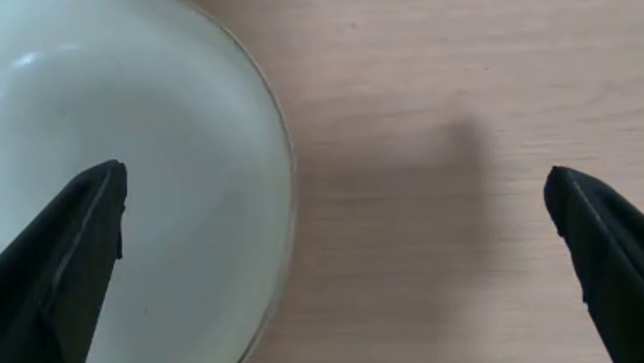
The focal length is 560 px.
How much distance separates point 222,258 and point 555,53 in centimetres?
13.4

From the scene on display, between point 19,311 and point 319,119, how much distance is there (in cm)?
13.2

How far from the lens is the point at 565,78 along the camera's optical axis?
0.192 metres

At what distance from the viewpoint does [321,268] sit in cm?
17.8

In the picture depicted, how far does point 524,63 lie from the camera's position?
0.196 m

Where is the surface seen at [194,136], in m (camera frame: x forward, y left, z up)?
(0.196, 0.045, 0.016)

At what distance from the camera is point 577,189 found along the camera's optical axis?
0.113 metres

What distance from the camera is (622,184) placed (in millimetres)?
177

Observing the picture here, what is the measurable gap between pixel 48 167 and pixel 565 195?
0.548 feet

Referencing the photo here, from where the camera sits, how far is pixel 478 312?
0.169m

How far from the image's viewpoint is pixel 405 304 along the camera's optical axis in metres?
0.172

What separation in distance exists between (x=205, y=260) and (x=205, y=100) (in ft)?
0.180

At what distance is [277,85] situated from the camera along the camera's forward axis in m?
0.203

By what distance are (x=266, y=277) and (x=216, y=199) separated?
1.30 inches

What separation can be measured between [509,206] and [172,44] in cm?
12.3

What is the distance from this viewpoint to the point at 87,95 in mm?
199

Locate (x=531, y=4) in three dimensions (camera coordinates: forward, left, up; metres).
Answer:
(0.203, -0.076, 0.064)

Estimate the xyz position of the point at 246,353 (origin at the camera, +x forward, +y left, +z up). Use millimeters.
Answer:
(161, 22, -51)
